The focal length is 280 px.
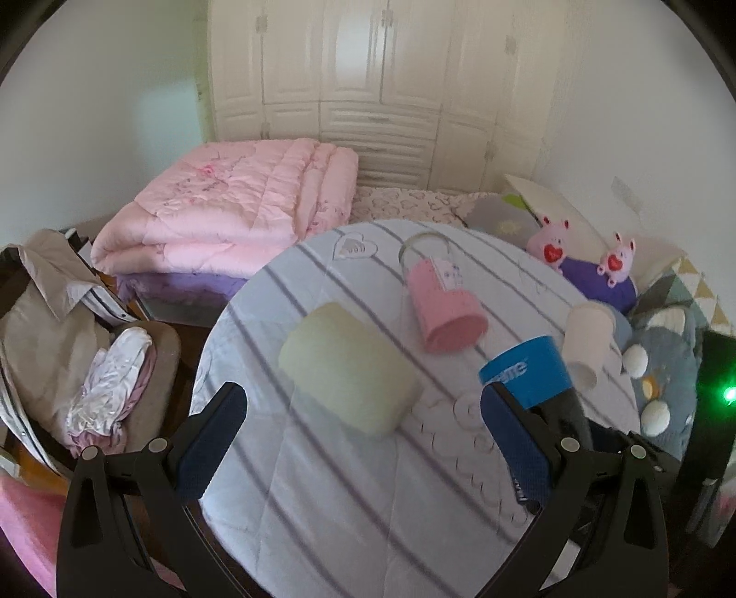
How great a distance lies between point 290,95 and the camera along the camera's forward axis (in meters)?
1.43

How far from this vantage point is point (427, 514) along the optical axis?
0.17m

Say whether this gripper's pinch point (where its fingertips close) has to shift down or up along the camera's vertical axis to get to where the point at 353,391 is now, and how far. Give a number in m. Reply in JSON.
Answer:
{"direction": "down", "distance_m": 0.028}

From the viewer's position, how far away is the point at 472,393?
0.25 m

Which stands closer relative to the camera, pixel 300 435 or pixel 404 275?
pixel 300 435

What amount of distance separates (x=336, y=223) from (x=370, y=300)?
65.2 centimetres

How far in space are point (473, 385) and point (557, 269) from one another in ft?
1.82

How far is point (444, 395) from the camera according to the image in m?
0.25

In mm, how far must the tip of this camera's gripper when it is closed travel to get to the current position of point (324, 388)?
82

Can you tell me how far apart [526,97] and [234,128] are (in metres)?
2.01

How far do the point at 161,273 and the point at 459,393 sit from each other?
0.98 metres

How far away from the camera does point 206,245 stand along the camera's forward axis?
76.0cm

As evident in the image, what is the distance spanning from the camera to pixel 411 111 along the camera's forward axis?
1492 mm

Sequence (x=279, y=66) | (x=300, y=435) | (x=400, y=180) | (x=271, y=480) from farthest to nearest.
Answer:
(x=400, y=180), (x=279, y=66), (x=300, y=435), (x=271, y=480)

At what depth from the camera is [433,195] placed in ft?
4.80

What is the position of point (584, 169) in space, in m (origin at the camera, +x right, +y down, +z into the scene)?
(1.258, -0.758, 1.096)

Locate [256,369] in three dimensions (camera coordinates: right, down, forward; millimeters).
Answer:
(-101, 63, 255)

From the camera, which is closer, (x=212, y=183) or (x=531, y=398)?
(x=531, y=398)

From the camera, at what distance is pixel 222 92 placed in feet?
4.51

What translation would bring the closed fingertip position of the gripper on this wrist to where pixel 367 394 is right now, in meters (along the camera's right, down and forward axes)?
(0.004, 0.029, 0.061)

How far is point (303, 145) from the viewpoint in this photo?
1.23 m

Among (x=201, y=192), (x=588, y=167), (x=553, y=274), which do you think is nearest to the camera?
(x=553, y=274)

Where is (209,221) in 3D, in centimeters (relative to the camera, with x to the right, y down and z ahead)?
(-44.7, -24.0, 72.6)

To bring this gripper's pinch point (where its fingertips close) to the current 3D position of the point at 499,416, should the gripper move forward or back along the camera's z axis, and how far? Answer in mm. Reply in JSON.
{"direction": "back", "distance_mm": 42}

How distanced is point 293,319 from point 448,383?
0.17m

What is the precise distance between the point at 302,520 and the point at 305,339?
14.4 centimetres

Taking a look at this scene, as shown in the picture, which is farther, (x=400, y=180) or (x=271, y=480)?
(x=400, y=180)
